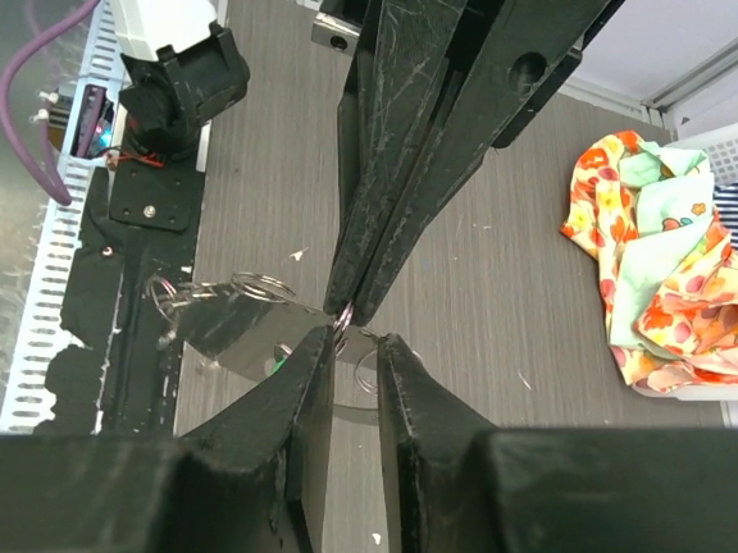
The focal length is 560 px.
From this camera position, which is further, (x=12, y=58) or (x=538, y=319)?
(x=538, y=319)

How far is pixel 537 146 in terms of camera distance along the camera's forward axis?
2.482ft

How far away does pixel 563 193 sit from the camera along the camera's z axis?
0.749 m

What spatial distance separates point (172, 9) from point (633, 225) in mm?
605

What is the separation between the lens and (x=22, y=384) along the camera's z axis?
43.1 cm

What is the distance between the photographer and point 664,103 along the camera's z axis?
0.927 m

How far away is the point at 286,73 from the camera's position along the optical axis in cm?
62.5

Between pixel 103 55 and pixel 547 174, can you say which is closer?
pixel 103 55

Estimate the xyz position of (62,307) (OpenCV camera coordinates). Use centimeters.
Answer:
(-25.6, 2.6, 45.8)

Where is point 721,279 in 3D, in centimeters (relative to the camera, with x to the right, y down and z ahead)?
(41.6, 0.4, 65.0)

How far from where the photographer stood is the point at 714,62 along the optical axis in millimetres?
845

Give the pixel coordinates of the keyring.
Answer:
(258, 282)

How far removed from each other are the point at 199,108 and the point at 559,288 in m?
0.479

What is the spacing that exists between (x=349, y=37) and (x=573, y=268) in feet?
1.977

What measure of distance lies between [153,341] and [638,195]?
621 mm

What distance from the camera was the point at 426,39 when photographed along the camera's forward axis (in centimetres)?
12.8

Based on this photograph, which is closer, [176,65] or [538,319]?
[176,65]

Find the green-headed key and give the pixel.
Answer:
[279,362]

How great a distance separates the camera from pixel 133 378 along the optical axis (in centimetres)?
46.6
